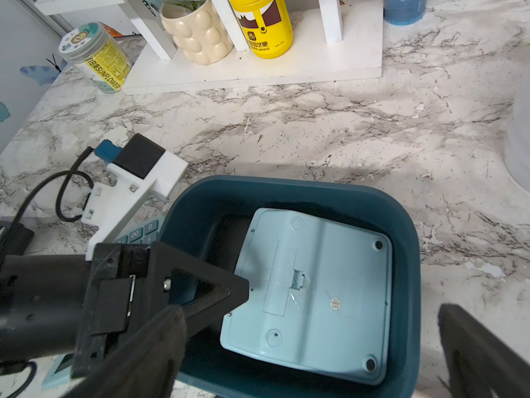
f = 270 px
The TCP must translate sideways to align with the dark teal storage box at column 270, row 387, by 2.9 cm to the left.
The gripper's remaining advance to be level with the dark teal storage box at column 270, row 387 is 5.5 cm.
